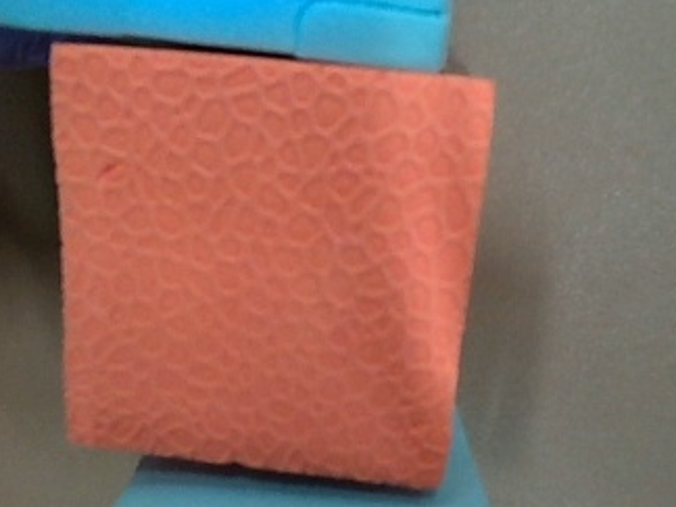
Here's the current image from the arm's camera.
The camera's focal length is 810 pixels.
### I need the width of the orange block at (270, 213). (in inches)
2.2 inches.

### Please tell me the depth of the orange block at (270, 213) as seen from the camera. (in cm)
10.9 centimeters.

